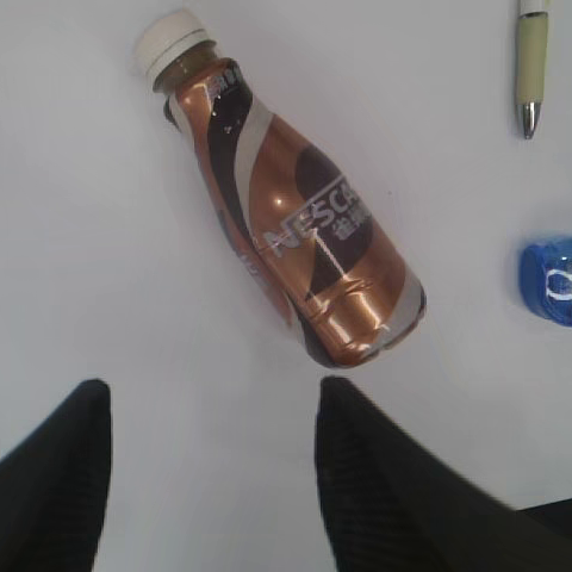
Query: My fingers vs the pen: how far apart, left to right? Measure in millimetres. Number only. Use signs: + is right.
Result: 144
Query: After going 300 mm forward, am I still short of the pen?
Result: no
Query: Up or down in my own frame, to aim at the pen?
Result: up
